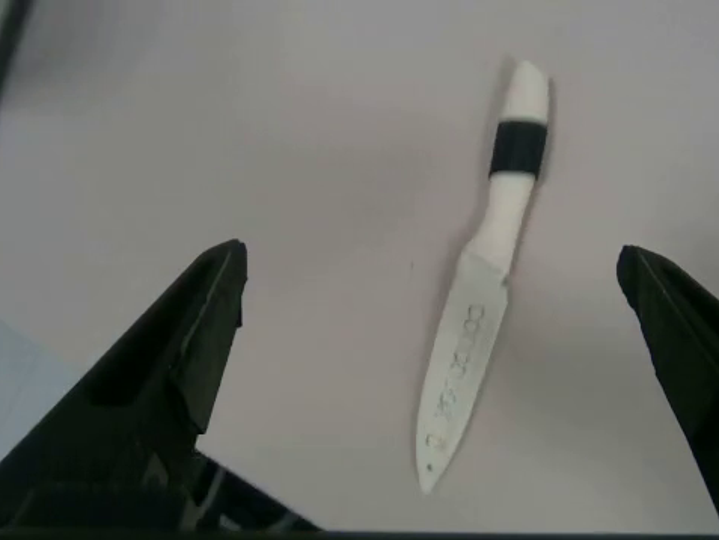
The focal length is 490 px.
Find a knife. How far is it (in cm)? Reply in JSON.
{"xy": [472, 311], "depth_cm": 22.0}
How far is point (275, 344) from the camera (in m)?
0.234
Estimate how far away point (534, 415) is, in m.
0.220
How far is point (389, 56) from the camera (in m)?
0.232
